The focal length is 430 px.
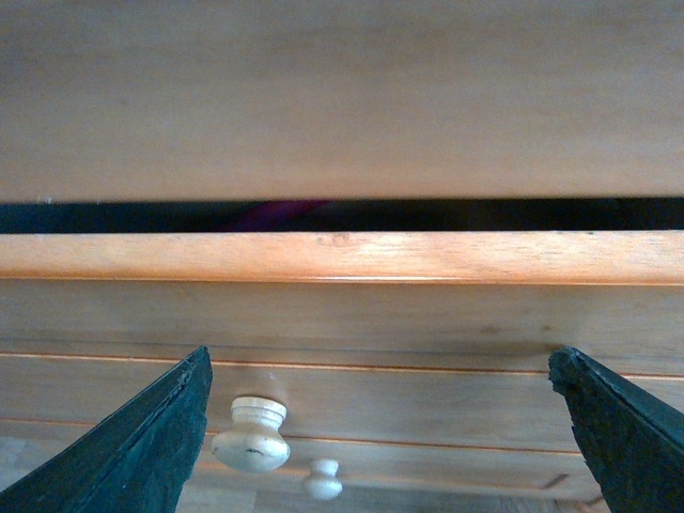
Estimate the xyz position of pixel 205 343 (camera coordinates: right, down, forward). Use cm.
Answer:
(-3.4, 2.0, 10.5)

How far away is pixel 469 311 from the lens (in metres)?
0.09

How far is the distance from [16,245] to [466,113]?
96mm

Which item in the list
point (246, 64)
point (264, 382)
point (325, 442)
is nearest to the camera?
point (246, 64)

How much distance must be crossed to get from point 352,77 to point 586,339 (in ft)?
0.24

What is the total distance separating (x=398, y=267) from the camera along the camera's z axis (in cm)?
8.0

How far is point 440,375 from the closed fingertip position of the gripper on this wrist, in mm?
18

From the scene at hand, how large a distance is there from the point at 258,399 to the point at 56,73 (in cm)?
9.3

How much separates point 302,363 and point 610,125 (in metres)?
0.08

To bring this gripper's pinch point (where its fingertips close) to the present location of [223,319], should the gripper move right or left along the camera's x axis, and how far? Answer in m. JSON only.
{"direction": "left", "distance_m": 0.035}

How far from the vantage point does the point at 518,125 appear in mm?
72

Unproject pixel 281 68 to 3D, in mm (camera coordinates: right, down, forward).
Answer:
(-10, -31, 67)

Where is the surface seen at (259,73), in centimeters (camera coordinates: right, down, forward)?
(-1.3, -3.0, 6.8)

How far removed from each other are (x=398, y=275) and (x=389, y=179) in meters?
0.02

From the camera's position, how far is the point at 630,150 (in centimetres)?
7.3

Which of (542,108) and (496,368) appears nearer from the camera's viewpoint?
(542,108)

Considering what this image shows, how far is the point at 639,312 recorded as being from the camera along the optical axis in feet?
0.28

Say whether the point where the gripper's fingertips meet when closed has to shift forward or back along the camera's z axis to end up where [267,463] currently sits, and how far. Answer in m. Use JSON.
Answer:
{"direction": "forward", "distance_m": 0.021}

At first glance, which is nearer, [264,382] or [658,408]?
[658,408]

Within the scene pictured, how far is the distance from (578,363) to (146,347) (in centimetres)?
10.2

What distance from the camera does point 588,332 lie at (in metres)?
0.09

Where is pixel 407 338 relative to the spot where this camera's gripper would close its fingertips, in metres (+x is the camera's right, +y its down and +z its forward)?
(0.007, -0.006, -0.006)

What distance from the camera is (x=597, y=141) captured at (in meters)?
0.07

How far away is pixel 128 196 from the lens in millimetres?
91

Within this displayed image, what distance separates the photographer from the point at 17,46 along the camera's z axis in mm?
68

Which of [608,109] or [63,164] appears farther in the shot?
[63,164]

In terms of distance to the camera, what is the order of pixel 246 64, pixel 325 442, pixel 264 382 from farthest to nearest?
pixel 325 442 → pixel 264 382 → pixel 246 64
